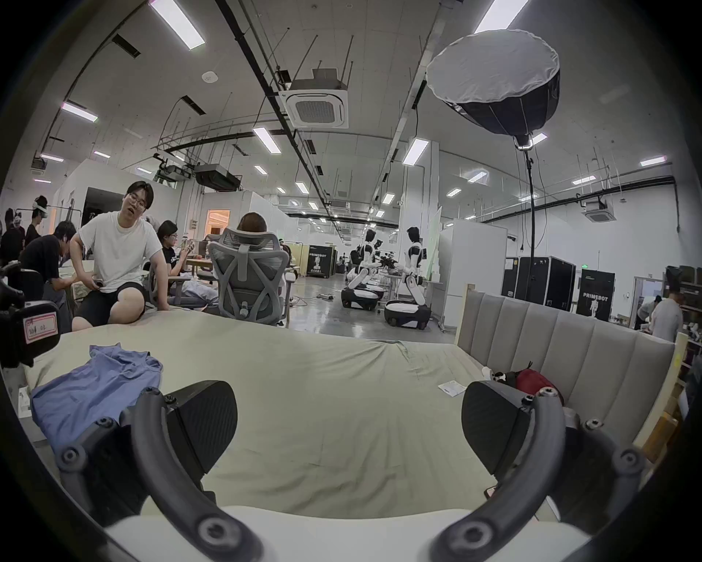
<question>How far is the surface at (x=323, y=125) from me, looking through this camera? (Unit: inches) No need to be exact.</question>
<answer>117</answer>
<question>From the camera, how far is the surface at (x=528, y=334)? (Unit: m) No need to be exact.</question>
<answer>0.59</answer>
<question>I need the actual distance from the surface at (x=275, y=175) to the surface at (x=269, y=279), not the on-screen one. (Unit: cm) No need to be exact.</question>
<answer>727</answer>
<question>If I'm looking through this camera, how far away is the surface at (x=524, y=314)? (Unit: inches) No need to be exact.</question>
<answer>25</answer>
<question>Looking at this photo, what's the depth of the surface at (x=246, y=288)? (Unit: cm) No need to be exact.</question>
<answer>124</answer>
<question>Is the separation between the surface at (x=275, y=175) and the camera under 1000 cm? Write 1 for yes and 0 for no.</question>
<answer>1</answer>
